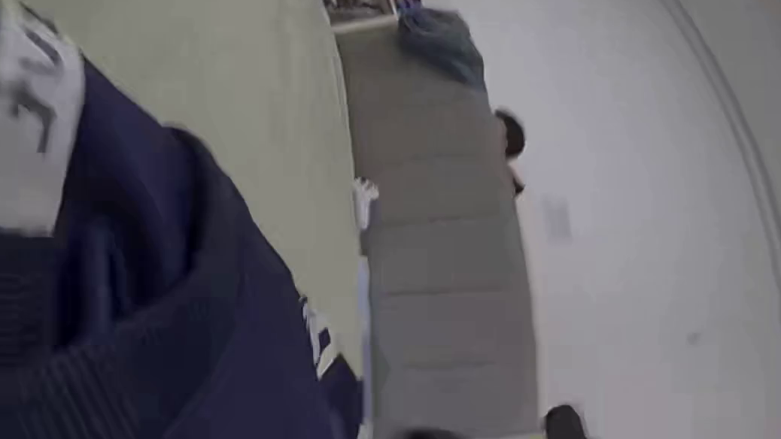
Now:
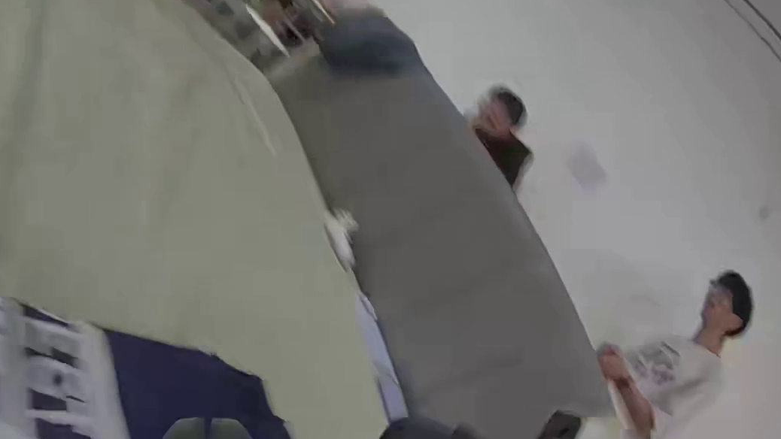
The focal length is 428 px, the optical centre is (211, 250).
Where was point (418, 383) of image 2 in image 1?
[391, 356]
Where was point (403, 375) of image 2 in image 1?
[378, 343]
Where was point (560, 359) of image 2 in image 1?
[511, 384]
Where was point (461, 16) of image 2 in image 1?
[504, 39]
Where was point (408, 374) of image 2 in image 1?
[383, 344]
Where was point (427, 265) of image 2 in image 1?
[429, 261]
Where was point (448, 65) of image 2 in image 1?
hidden
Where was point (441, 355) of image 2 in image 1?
[415, 343]
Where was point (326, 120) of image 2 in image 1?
[379, 92]
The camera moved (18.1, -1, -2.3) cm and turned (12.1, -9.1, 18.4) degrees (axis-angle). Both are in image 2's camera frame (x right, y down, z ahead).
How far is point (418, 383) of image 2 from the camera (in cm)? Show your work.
In image 1: (391, 356)
Lens distortion: too large to triangulate
Estimated depth ≈ 74.2 cm
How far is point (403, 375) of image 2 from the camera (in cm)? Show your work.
In image 1: (378, 343)
Lens distortion: too large to triangulate
Estimated depth ≈ 76.4 cm
